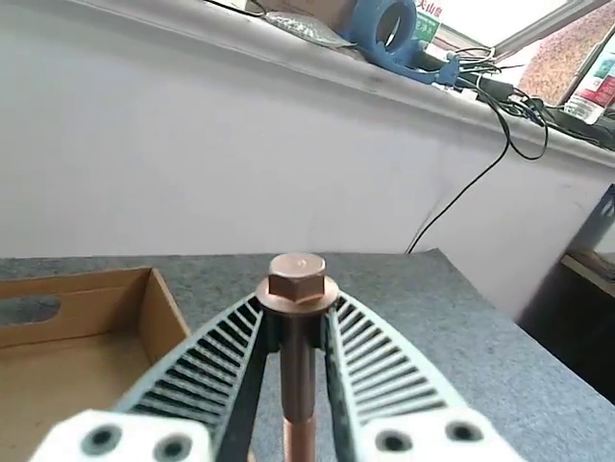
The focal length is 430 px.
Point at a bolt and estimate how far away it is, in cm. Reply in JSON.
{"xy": [295, 278], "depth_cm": 11.0}
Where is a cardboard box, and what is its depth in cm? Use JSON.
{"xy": [69, 363], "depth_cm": 32.4}
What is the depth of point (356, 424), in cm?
7.6
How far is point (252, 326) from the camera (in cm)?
10.7
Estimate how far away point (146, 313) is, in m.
0.37
